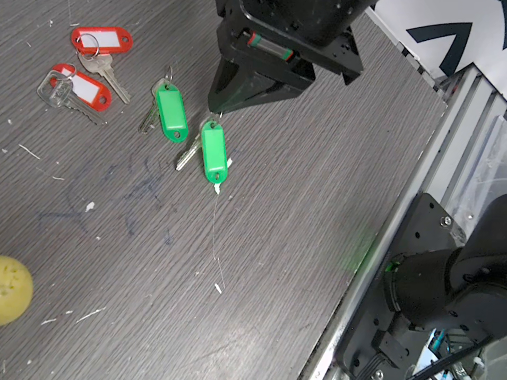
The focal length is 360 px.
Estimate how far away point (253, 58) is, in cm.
20.4
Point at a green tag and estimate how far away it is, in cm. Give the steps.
Location: (211, 132)
Opposite edges: (210, 120), (216, 184)
Apparent size = √((216 - 210)² + (184 - 120)²) = 64 px
Real size ≈ 5.3 cm
Depth = focal length × real size / apparent size = 360 × 5.3 / 64 = 29.8 cm
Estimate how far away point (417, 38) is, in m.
0.495
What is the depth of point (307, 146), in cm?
35.5
